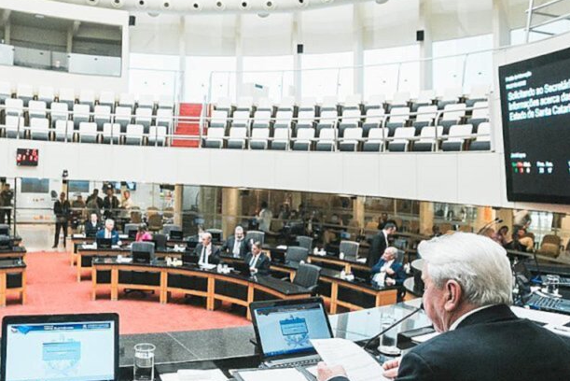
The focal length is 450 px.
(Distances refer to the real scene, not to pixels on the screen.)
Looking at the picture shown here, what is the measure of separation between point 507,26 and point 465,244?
14044 millimetres

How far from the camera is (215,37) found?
16843 millimetres

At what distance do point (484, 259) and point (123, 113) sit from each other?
12.6 m

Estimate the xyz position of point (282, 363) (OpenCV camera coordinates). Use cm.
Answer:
(-2, 88, 229)

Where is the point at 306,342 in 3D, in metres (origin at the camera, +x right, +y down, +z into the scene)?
(0.10, 0.81, 2.42)

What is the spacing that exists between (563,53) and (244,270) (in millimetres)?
5609

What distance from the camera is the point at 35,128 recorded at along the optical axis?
10.5m

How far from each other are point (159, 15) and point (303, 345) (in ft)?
53.5

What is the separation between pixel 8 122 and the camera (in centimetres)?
1077

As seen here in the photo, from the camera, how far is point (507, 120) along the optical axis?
5.15m

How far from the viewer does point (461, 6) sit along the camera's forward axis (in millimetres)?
14466

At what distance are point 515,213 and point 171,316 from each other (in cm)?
707

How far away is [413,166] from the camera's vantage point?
889 cm

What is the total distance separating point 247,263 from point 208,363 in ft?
20.2

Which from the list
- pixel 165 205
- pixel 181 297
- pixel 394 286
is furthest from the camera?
pixel 165 205

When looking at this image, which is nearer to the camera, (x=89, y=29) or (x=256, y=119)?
(x=256, y=119)

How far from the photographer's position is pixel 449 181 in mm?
8180

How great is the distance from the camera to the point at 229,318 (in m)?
7.74

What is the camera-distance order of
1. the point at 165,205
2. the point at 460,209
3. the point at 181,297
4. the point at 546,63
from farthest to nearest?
1. the point at 165,205
2. the point at 460,209
3. the point at 181,297
4. the point at 546,63

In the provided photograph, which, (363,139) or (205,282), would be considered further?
(363,139)

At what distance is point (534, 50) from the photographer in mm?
4914

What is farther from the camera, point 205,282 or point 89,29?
point 89,29

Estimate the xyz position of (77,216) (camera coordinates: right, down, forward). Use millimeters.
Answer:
(-6358, 779, 13120)
